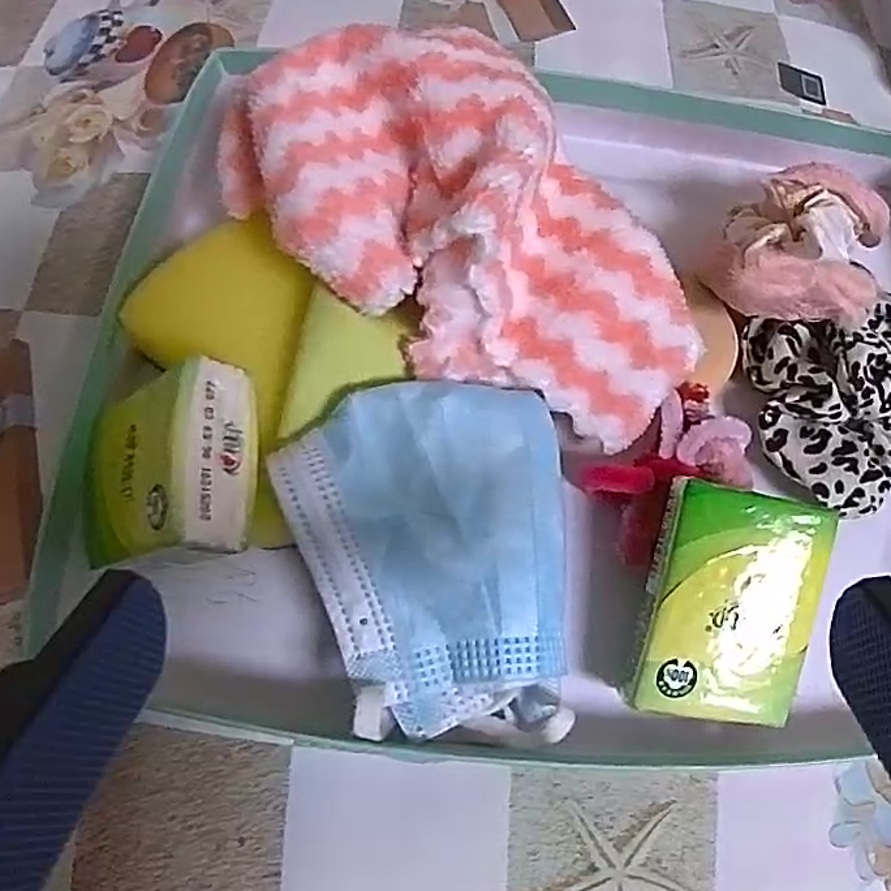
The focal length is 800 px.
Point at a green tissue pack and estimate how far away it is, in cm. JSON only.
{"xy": [739, 568], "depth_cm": 19.6}
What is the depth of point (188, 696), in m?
0.202
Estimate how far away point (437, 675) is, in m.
0.188
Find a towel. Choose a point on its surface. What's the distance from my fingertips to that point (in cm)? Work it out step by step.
Where the fingertips would meet: at (496, 563), depth ≈ 12.9 cm
Towel: at (399, 163), depth ≈ 23.5 cm
Forward = object depth − fingertip depth = 23.5 − 12.9 = 10.6 cm
Right of the fingertips ≈ -2.8 cm
Down from the fingertips ≈ -9.0 cm
Total distance = √(forward² + right² + down²) = √(10.6² + (-2.8)² + (-9.0)²) = 14.2 cm
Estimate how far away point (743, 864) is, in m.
0.191
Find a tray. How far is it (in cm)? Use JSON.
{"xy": [254, 657], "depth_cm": 21.0}
